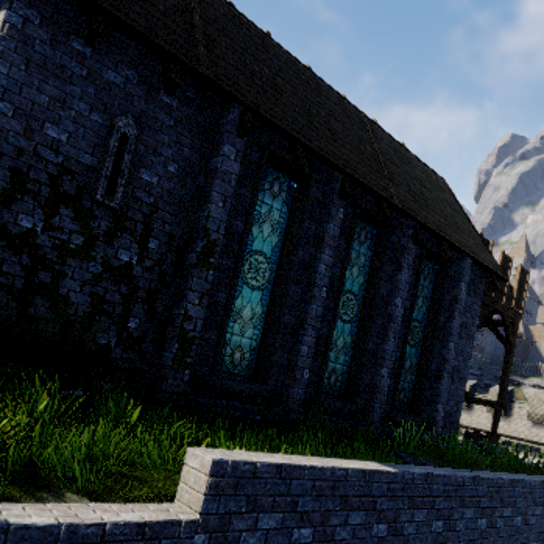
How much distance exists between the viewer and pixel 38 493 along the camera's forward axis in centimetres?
480

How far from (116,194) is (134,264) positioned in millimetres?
1229

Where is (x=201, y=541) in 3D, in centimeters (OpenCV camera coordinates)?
(-70, 270, 473)

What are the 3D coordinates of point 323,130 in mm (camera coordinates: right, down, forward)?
(1285, -3323, 12459)

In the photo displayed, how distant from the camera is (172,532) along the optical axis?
14.9 ft

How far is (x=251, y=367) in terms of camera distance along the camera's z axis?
10.8m

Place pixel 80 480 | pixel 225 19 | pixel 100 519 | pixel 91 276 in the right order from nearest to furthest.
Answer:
1. pixel 100 519
2. pixel 80 480
3. pixel 91 276
4. pixel 225 19

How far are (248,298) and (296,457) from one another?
518cm

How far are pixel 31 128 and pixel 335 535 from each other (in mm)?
7516

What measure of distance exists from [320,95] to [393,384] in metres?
7.96

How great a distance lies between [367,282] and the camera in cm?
1319

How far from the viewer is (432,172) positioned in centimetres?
1756

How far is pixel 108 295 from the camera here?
897 cm

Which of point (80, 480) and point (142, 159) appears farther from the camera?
point (142, 159)

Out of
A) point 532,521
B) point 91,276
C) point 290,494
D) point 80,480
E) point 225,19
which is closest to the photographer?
point 80,480

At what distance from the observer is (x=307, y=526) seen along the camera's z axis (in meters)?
5.60

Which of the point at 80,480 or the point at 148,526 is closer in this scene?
the point at 148,526

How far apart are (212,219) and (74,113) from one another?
9.17ft

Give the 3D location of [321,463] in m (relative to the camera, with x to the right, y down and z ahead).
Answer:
(0.63, 2.39, 5.92)

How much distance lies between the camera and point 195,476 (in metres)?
4.97

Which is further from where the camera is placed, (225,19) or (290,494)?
(225,19)

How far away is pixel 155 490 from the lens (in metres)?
5.33

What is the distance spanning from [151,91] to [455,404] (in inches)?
507
